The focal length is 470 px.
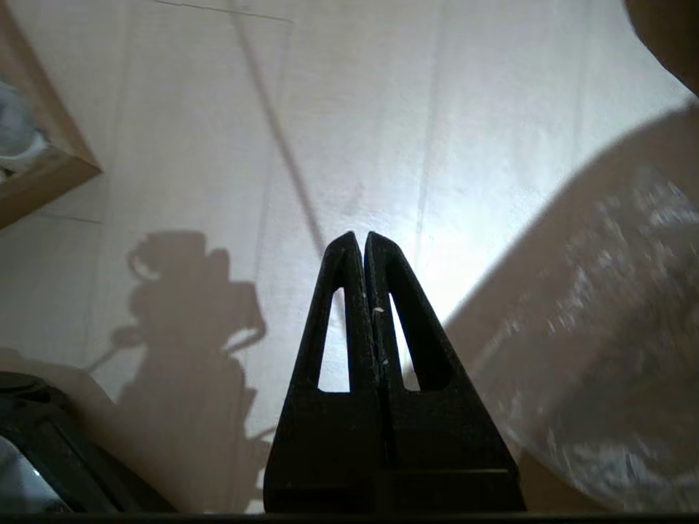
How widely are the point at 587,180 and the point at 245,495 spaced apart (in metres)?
0.601

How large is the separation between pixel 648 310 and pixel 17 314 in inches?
31.95

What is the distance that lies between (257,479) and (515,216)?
18.60 inches

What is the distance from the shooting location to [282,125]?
603mm

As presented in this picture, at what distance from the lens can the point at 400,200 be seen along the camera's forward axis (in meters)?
0.613

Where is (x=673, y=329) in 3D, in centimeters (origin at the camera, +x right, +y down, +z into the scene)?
(42.0, 8.8, 62.9)

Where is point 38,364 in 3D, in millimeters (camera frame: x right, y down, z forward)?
(-393, 129, 567)

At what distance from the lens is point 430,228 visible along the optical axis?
0.615 meters

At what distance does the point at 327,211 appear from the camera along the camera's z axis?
1.984ft

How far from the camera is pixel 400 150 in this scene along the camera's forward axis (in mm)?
615

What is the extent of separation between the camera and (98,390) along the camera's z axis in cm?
57.2

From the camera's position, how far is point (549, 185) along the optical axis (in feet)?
2.064

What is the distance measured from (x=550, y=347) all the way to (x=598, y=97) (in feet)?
1.102

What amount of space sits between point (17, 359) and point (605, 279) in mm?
761

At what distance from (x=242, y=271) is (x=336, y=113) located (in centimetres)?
23.7

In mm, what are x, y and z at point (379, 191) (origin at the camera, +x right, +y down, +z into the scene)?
(38, -91, 611)

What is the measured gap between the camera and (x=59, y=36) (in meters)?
0.582

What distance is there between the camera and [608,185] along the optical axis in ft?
2.084
